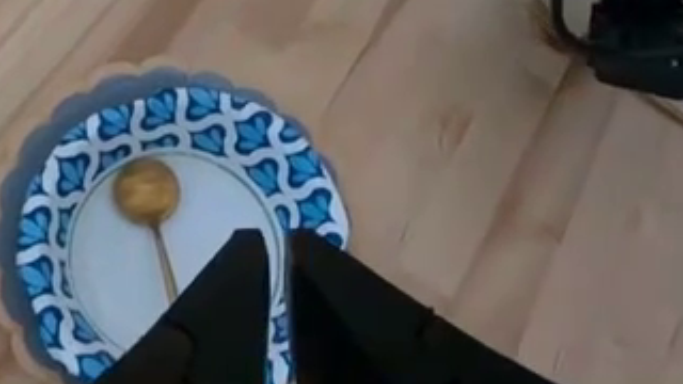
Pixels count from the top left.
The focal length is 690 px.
So how far is pixel [310, 278] from pixel [276, 67], in centimetres? Just the number. 40.4
Depth reading at pixel [613, 169], in centimetres? Just the number. 54.9
Pixel [276, 67]: more than 90 cm from the lens or not? Write 1 for yes and 0 for no. 0
Report the depth value at pixel [242, 180]. [centimetres] Just the number. 43.6
